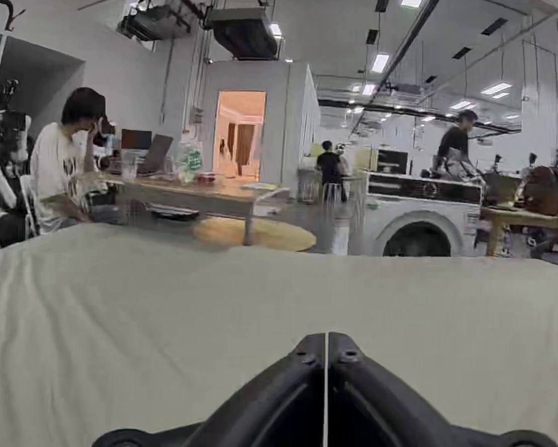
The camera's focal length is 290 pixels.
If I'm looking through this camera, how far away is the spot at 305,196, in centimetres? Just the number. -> 636
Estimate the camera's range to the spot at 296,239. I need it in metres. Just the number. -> 1.74
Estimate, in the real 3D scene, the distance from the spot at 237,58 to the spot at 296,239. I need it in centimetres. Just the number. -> 565
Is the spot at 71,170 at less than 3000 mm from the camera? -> yes
